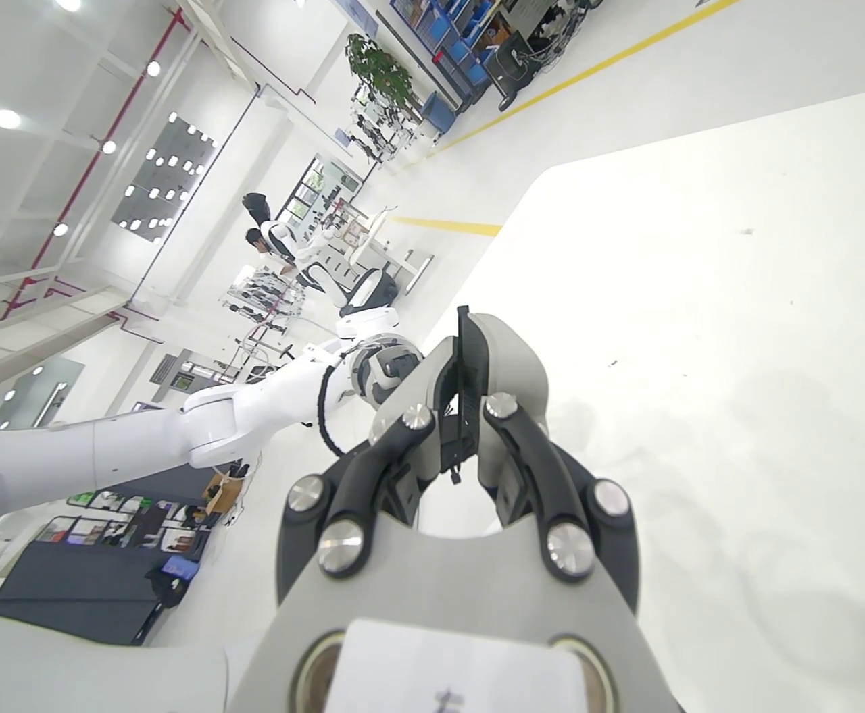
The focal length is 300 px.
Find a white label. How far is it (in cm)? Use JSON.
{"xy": [392, 667], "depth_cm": 4.5}
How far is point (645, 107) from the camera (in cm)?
167.0
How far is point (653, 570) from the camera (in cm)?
26.6
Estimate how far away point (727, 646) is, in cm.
21.7
